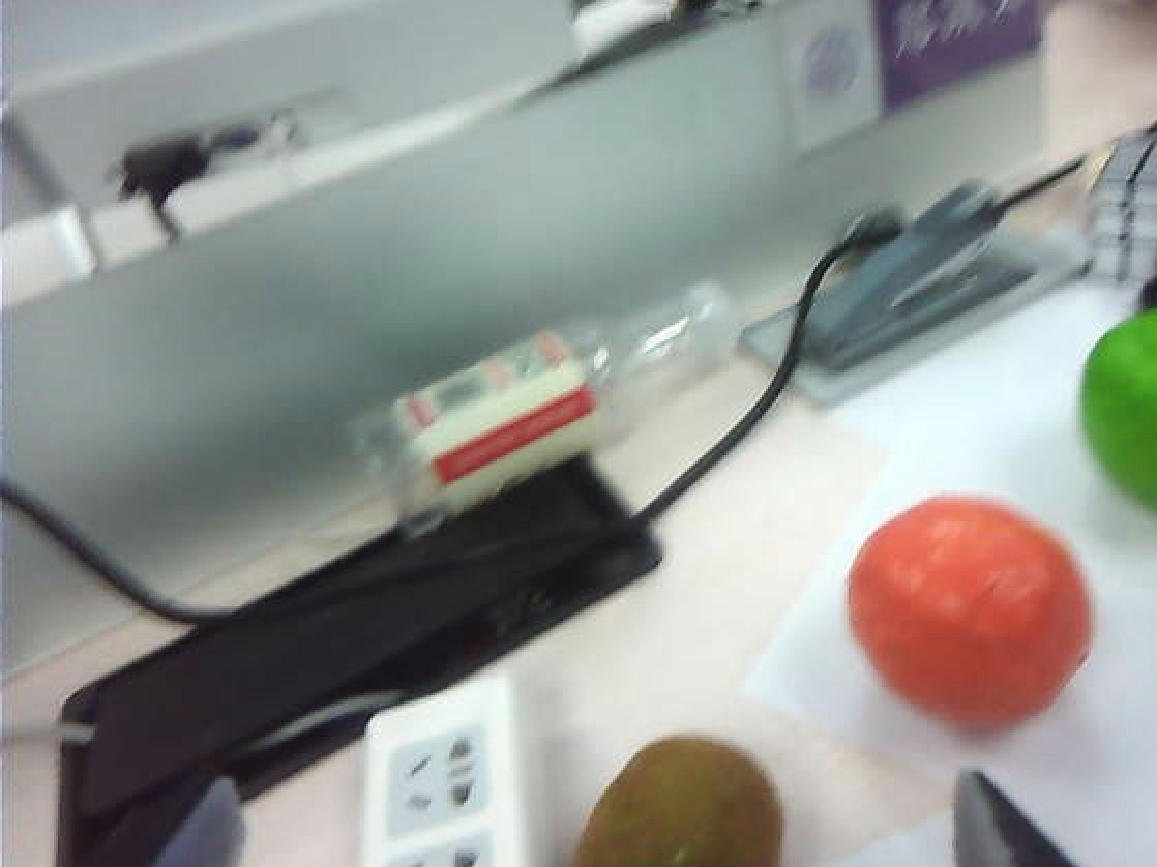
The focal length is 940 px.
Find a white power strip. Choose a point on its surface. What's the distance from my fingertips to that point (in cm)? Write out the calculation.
Where the fingertips would meet: at (588, 784), depth ≈ 9.5 cm
White power strip: at (448, 762), depth ≈ 31.9 cm
Forward = object depth − fingertip depth = 31.9 − 9.5 = 22.4 cm
Right of the fingertips ≈ -6.9 cm
Down from the fingertips ≈ 8.2 cm
Distance = √(forward² + right² + down²) = √(22.4² + (-6.9)² + 8.2²) = 24.8 cm
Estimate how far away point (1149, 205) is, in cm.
47.0
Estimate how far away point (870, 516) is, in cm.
41.2
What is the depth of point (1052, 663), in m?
0.29
